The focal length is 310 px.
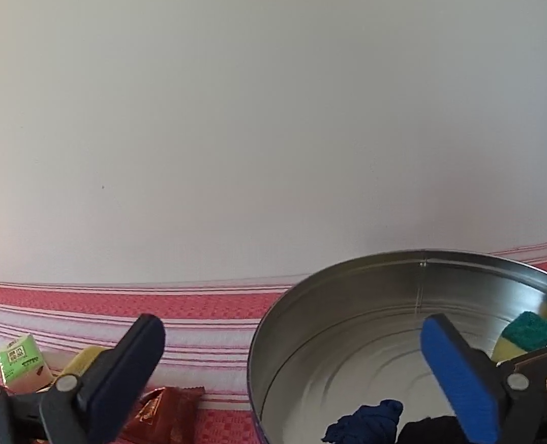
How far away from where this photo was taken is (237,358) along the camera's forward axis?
0.703 feet

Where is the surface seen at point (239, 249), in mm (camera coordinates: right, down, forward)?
(-38, 30, 340)

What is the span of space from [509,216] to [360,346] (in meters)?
0.297

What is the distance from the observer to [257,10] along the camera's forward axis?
265mm

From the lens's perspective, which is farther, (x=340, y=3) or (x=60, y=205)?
(x=60, y=205)

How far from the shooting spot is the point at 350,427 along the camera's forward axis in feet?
0.426

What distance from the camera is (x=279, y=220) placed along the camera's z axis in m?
0.331

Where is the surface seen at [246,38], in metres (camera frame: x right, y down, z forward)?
(-0.030, -0.183, 0.274)

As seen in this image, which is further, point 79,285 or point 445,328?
point 79,285

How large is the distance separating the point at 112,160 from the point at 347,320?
288 millimetres

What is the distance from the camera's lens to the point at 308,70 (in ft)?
0.936

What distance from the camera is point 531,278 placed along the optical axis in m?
0.184

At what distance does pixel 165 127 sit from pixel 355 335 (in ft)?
0.872

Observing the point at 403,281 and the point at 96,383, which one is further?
the point at 403,281

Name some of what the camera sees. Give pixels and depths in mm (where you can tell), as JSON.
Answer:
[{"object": "small green carton", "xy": [21, 360]}, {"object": "red snack packet", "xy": [163, 421], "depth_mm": 147}, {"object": "round metal tin", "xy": [423, 259], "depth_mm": 238}, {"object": "green-topped yellow sponge", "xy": [535, 335], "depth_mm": 144}]

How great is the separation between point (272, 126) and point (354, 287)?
0.173 metres

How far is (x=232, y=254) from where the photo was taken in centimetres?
34.2

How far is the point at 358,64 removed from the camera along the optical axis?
0.928 ft
